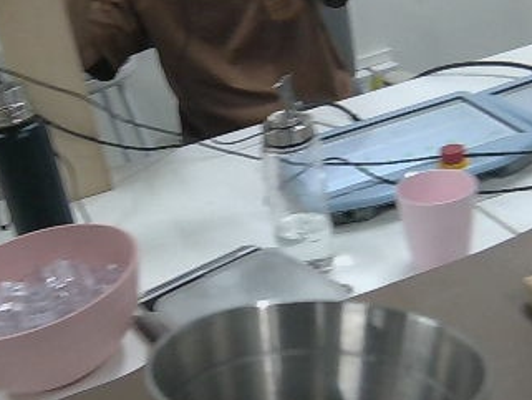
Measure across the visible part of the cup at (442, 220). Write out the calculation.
Real span ≈ 6.4 cm
Endpoints: (401, 220), (471, 220)
Span in the image = 471 - 401 = 70 px
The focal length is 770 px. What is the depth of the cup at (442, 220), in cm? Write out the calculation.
Distance = focal length * real span / span in the image = 770 * 6.4 / 70 = 70.4 cm
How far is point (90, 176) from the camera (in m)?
1.096
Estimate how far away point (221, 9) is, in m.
1.469
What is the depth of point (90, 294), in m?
0.728
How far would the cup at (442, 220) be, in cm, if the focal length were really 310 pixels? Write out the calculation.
Distance = focal length * real span / span in the image = 310 * 6.4 / 70 = 28.3 cm
